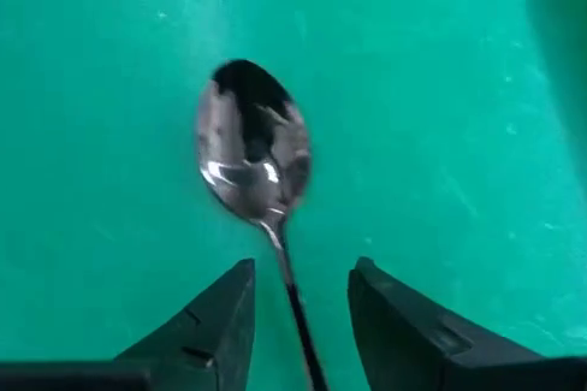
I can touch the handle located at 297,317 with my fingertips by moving 0 cm to the left, 2 cm down and 1 cm forward.
